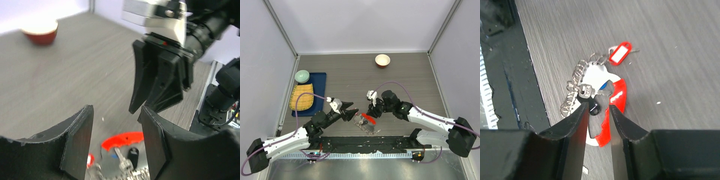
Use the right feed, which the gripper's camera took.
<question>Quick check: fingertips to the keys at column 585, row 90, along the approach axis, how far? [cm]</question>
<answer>8.3cm</answer>
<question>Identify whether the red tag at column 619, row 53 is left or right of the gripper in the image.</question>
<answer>right</answer>
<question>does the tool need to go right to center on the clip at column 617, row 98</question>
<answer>yes</answer>
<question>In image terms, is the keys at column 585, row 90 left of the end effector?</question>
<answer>yes</answer>
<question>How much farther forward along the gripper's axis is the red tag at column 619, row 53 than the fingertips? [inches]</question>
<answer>4.9in</answer>
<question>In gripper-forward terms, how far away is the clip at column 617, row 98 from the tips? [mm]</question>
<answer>61mm</answer>
